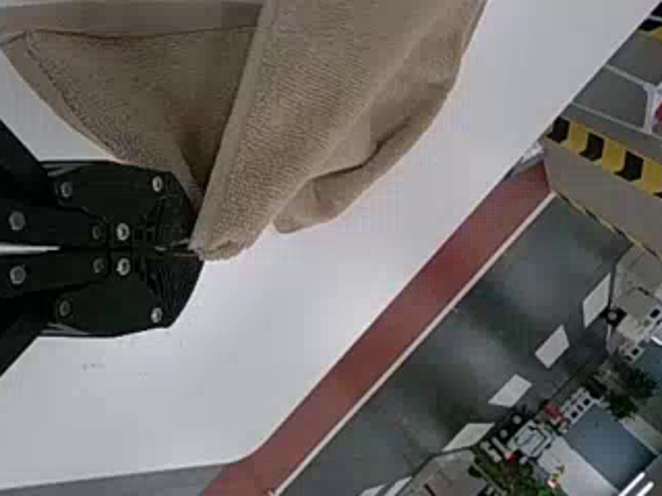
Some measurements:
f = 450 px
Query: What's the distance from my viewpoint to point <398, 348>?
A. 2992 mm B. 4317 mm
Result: A. 2992 mm
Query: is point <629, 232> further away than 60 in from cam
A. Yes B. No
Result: A. Yes
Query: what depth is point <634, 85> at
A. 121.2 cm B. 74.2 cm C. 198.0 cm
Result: C. 198.0 cm
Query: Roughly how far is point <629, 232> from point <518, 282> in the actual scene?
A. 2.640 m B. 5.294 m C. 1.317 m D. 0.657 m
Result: C. 1.317 m
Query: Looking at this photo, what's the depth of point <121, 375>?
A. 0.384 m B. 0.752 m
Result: A. 0.384 m
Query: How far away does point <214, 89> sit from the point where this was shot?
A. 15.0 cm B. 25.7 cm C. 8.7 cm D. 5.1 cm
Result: B. 25.7 cm
